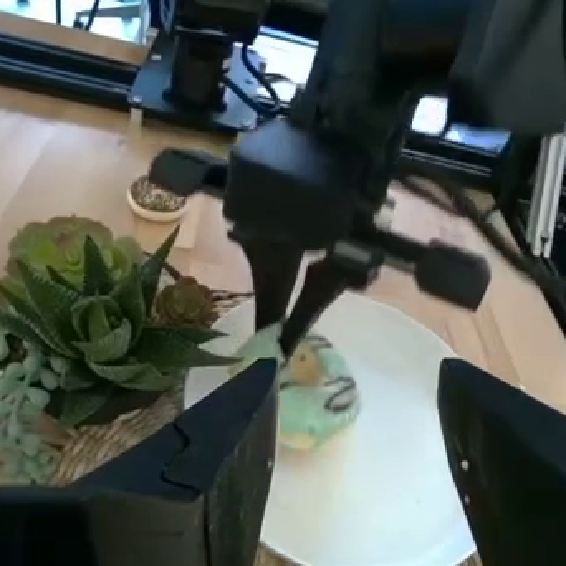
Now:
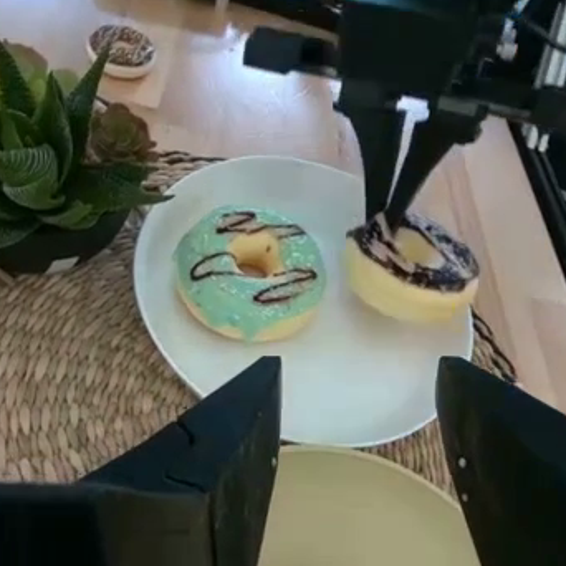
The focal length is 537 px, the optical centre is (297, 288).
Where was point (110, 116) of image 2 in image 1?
[182, 291]
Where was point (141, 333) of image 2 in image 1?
hidden
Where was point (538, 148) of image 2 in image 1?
[543, 254]
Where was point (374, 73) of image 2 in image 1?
moved
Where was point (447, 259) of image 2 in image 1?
hidden
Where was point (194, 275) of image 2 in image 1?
hidden
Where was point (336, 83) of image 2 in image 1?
hidden
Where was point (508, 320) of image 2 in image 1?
hidden
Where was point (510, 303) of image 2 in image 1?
hidden
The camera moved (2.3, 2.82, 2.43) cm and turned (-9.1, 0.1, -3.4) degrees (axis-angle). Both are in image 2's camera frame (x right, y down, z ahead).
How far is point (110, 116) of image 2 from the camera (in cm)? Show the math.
In image 1: (182, 291)
Lens distortion: small
Corrected for the turn = (182, 291) rotated by (9.1, -0.1, 3.4) degrees = (182, 198)
Disparity in y = 198 - 116 = 82 px
Pixels from centre = 198 - 288 = -90 px
Depth = (focal length * move down - pixels from centre * move ahead) / disparity = (537 * 2.82 - (-90) * 2.43) / 82 = (1514.34 - (-218.7)) / 82 = 1733.04 / 82 = 21.1 cm
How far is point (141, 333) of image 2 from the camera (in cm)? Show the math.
In image 1: hidden, so can't triangulate
Depth ~ 28.2 cm
